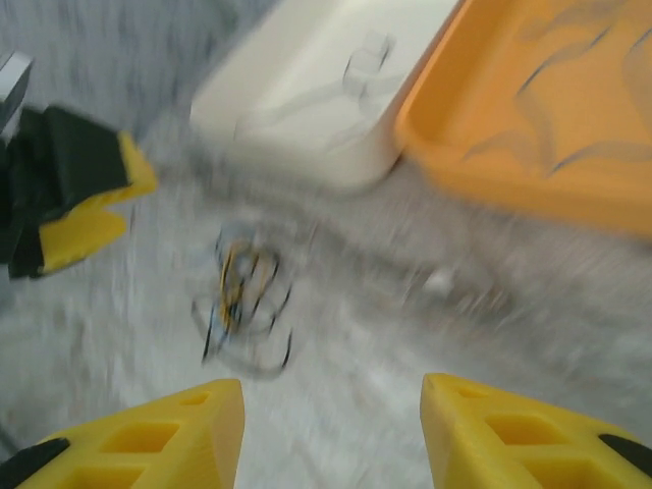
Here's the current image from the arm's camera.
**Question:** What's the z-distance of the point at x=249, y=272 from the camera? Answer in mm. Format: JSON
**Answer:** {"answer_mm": 403}

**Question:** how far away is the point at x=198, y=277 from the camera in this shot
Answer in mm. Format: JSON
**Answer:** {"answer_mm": 425}

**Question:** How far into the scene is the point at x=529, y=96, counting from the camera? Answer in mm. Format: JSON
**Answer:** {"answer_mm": 381}

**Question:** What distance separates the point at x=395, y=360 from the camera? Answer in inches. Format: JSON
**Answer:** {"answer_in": 11.9}

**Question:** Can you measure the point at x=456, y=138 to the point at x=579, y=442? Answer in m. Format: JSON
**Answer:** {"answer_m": 0.358}

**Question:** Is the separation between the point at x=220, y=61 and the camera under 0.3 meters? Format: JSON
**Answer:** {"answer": false}

